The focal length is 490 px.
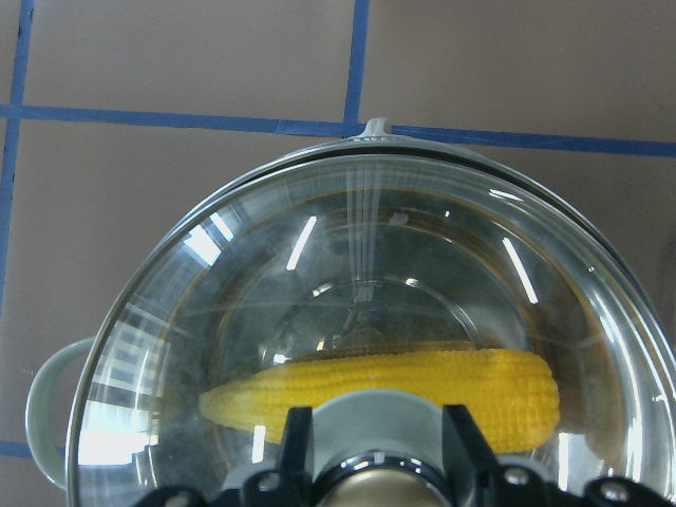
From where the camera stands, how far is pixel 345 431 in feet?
0.50

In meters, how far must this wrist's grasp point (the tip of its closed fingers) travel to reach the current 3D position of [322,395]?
0.09

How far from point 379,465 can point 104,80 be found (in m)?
0.33

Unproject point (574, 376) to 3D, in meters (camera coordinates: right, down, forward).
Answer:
(0.113, 0.062, 0.240)

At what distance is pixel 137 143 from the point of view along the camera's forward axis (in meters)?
0.34

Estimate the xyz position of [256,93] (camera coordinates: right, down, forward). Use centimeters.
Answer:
(-6.1, -10.9, 33.9)

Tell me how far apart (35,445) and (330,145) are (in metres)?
0.18

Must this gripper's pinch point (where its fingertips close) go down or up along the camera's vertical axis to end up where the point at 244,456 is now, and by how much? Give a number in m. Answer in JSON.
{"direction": "down", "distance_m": 0.047}

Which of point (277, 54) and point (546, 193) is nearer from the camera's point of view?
point (546, 193)

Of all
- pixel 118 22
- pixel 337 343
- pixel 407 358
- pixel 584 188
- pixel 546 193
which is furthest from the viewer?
pixel 118 22

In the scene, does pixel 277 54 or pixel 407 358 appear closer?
pixel 407 358

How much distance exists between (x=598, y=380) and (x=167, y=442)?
0.21 meters

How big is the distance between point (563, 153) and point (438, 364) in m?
0.18

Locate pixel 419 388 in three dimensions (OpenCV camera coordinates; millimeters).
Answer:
(36, 66, 233)

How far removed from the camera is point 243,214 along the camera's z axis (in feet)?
0.74

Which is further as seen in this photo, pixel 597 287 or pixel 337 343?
pixel 337 343

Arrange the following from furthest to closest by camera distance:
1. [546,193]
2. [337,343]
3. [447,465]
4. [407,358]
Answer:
[337,343] > [407,358] > [546,193] > [447,465]

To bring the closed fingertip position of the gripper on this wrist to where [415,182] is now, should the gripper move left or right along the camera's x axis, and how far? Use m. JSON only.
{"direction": "right", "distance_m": 0.022}

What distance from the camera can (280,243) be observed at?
0.25 metres

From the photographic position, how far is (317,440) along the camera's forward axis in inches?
5.78

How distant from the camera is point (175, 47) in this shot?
34.4 cm

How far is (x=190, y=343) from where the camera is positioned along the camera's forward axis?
24.7 centimetres

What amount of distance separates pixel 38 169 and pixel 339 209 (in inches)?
9.47

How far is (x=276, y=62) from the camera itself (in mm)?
339

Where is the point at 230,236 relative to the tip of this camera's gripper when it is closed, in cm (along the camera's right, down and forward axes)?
(-6.5, -6.7, 7.3)

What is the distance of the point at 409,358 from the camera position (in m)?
0.24

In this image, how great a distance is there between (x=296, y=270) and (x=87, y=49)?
0.23m
